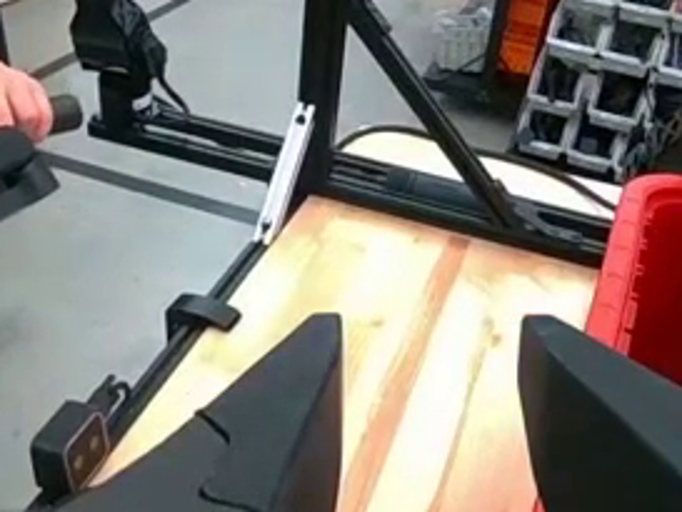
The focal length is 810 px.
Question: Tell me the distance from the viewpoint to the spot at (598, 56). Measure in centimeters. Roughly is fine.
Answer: 220

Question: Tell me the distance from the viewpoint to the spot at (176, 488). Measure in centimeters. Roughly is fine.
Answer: 6

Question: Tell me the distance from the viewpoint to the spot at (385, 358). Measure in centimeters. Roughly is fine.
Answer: 69

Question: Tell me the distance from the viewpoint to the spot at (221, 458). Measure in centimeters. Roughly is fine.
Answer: 7

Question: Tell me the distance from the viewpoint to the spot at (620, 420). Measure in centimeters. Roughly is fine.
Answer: 7

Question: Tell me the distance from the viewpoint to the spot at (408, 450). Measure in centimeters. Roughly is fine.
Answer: 61

